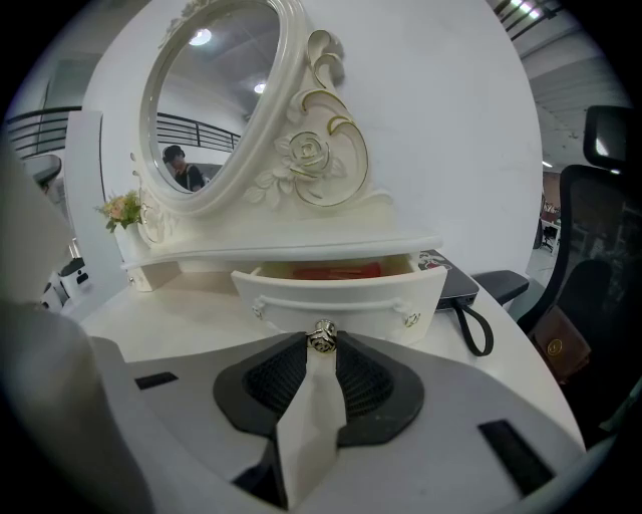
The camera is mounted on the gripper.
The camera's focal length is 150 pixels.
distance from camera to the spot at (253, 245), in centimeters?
Roughly 13.6 centimeters
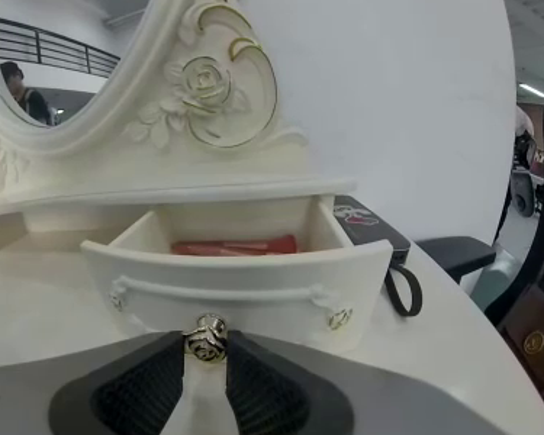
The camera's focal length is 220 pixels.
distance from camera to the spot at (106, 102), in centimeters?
Roughly 21.1 centimeters
